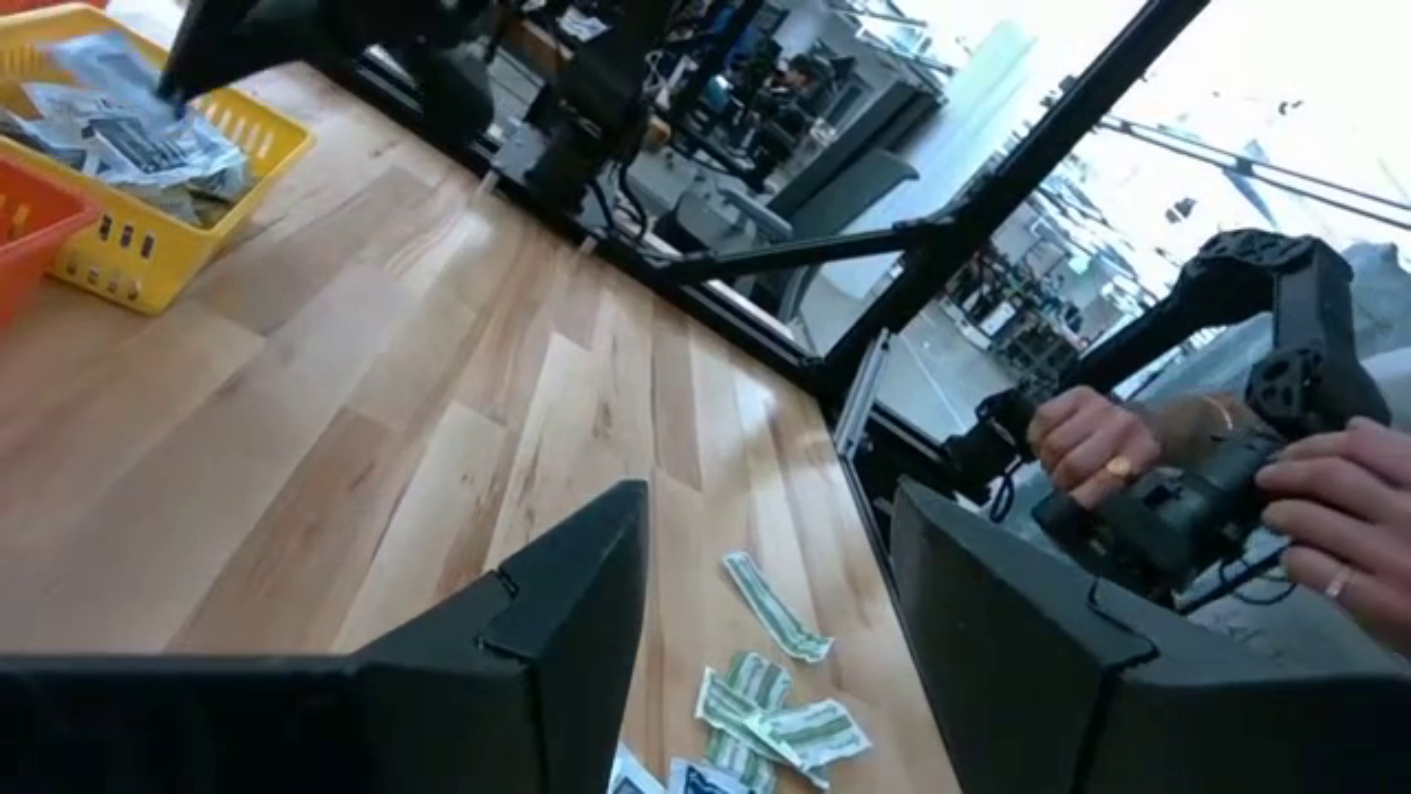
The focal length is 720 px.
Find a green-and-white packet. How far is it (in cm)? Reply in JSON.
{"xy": [805, 642], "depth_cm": 43.9}
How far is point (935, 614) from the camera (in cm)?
8.9
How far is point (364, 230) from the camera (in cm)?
47.9
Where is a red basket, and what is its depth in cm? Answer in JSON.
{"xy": [47, 212], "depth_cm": 25.2}
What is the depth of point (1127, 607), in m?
0.067
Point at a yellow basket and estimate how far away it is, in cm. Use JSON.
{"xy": [139, 254], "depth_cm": 28.7}
